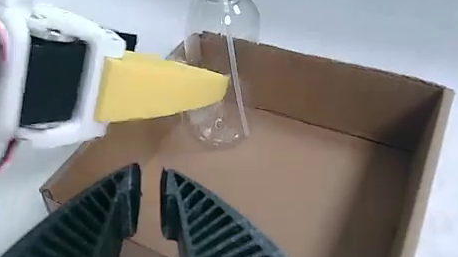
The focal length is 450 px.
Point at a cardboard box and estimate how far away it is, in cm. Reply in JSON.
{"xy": [331, 174], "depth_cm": 28.9}
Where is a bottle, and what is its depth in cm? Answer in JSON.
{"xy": [222, 15], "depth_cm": 23.7}
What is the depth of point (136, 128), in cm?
28.3
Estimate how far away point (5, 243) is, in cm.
27.0
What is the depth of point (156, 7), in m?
0.504
